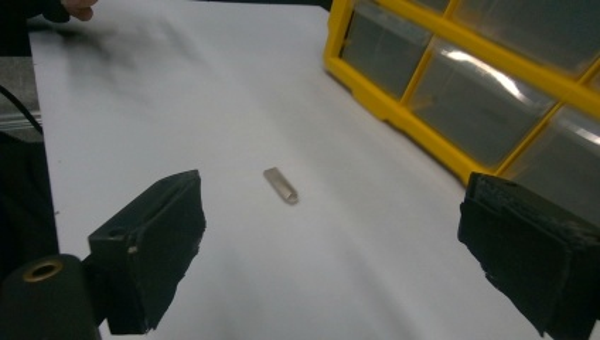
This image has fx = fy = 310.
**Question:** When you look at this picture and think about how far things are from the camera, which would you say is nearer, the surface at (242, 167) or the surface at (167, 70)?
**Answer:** the surface at (242, 167)

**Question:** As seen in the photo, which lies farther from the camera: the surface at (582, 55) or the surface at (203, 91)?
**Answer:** the surface at (203, 91)

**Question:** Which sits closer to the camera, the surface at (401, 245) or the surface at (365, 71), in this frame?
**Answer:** the surface at (401, 245)

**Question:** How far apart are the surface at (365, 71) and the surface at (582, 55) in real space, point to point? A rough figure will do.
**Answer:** approx. 20 cm

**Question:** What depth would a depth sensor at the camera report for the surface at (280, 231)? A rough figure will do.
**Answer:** approx. 22 cm

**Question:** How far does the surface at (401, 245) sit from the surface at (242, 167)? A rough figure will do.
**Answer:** approx. 14 cm

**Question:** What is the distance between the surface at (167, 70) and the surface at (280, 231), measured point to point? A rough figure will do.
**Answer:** approx. 24 cm

